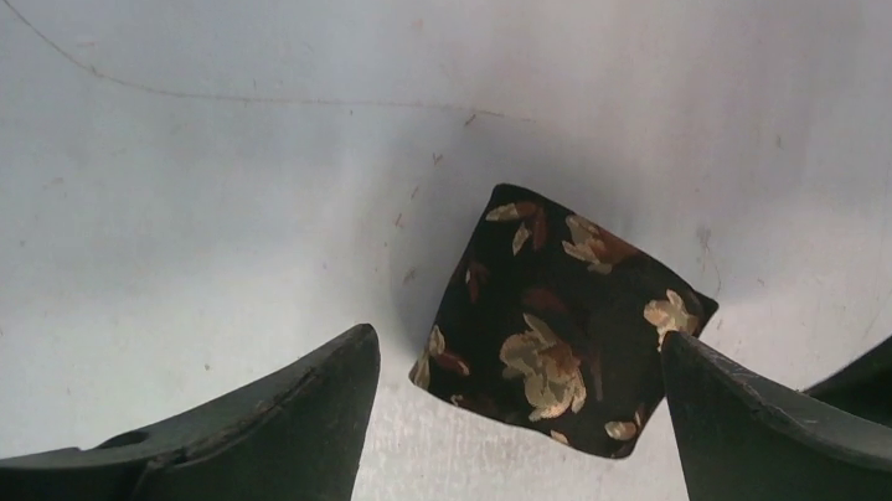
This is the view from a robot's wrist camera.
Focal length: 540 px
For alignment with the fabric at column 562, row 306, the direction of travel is right.
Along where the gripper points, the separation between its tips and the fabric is 0.8 inches.
